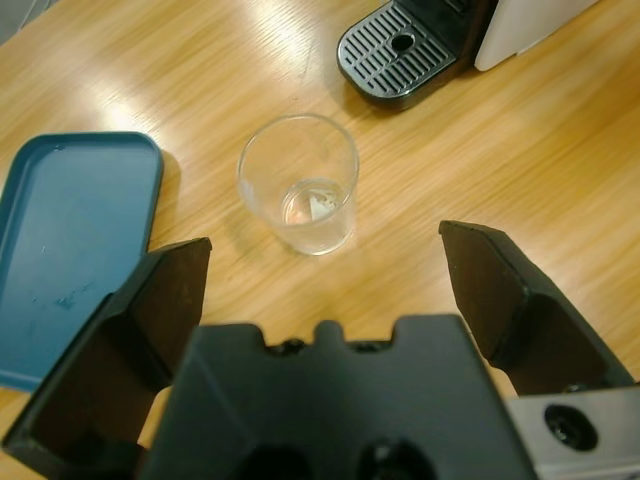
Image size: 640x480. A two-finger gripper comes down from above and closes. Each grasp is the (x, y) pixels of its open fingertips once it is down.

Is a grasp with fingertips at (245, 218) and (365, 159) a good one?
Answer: Yes

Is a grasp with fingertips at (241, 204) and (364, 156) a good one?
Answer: Yes

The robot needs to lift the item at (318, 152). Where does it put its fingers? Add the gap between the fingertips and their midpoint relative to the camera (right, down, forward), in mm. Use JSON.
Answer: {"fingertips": [[243, 214], [365, 158]], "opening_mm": 90, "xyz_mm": [-15, -49, 199]}

